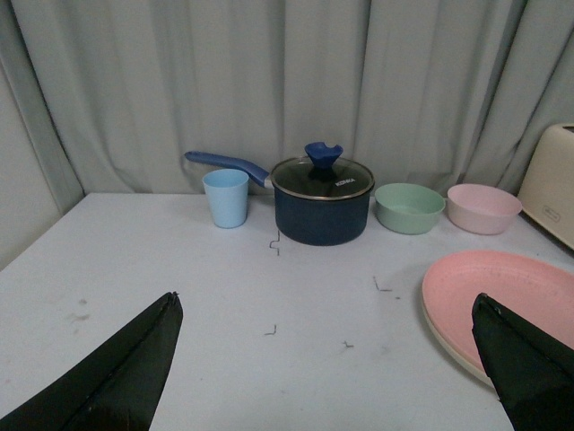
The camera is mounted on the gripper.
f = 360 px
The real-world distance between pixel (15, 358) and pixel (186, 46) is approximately 0.477 metres.
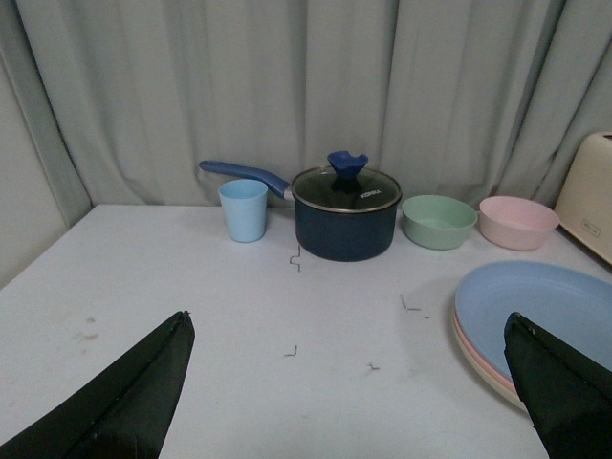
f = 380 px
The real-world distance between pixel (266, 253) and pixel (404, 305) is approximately 0.224 metres.
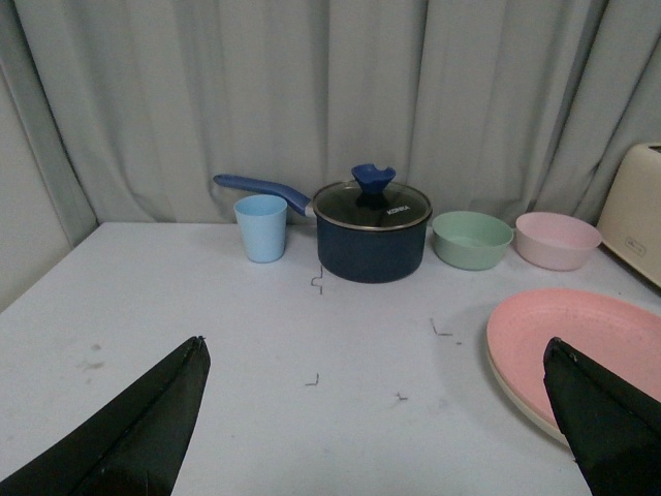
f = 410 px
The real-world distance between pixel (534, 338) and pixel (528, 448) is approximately 0.140 metres.
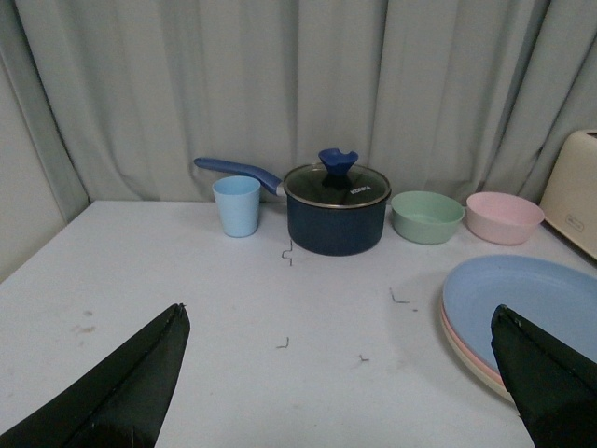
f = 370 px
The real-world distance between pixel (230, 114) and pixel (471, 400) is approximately 0.512 metres.
